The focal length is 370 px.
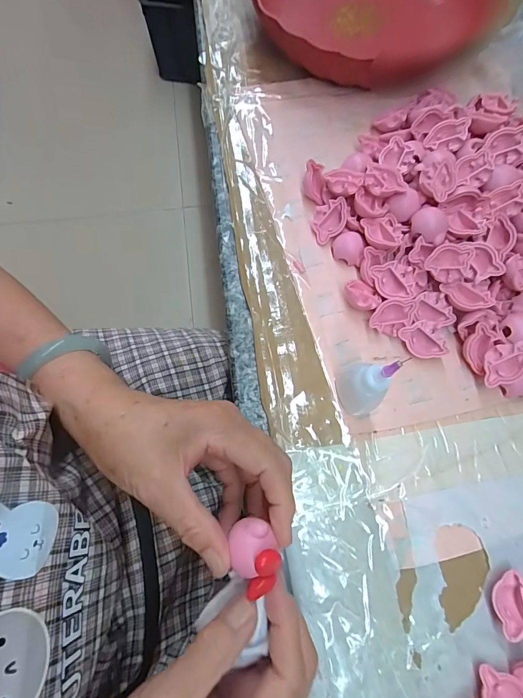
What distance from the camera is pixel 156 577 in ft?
0.90

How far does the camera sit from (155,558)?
0.924 ft

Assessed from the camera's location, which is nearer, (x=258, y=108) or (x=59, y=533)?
(x=59, y=533)

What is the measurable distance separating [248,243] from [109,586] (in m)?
0.26

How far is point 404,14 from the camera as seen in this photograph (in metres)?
0.43

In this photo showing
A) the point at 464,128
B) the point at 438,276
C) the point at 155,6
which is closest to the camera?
the point at 438,276

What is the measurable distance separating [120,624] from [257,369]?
0.21 meters

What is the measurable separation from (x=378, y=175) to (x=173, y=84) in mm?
1495

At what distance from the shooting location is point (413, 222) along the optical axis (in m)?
0.30

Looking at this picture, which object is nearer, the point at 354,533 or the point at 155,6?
the point at 354,533

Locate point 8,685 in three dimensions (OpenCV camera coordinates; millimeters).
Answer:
(-105, 140, 153)

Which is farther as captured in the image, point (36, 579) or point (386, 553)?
point (386, 553)

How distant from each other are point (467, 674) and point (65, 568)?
252mm

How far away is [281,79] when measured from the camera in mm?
375

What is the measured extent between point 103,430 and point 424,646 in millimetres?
244

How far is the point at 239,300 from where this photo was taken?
1.012 ft

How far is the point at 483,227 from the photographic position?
0.29m

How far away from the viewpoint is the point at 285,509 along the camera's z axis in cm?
19.8

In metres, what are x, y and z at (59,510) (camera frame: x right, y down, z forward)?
(-0.101, 0.081, 0.183)

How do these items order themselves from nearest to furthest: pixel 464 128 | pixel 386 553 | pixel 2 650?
pixel 2 650
pixel 386 553
pixel 464 128

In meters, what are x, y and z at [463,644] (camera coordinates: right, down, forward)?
(0.131, 0.192, 0.237)

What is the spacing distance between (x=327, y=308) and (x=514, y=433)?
0.555ft

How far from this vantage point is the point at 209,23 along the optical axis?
397 mm
